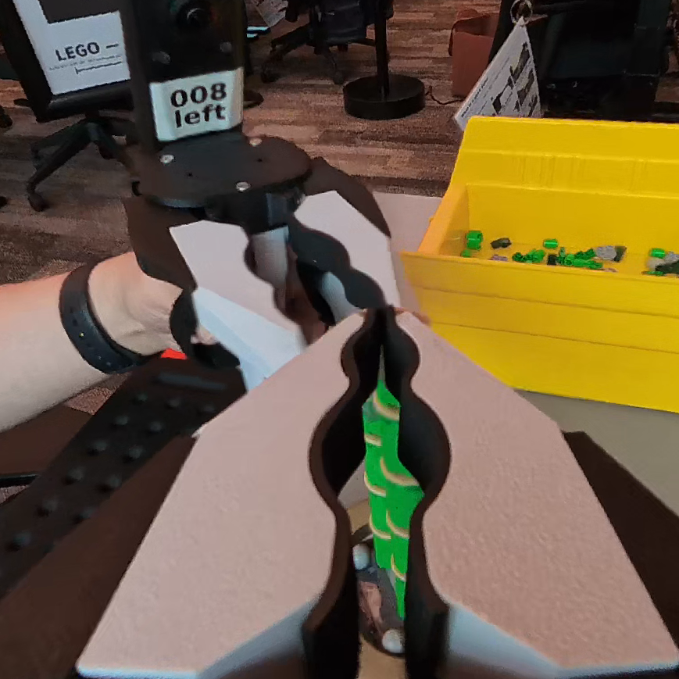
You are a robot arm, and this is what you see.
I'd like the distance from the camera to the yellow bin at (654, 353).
Estimated at 33.9 cm.
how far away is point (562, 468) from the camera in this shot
Around 8.6 cm.
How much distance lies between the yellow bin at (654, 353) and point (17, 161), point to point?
Somewhere around 296.5 cm.
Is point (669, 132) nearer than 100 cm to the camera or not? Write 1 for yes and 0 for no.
1
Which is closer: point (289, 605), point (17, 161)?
Point (289, 605), it seems.
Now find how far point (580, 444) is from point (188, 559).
Somewhere around 5.7 cm.
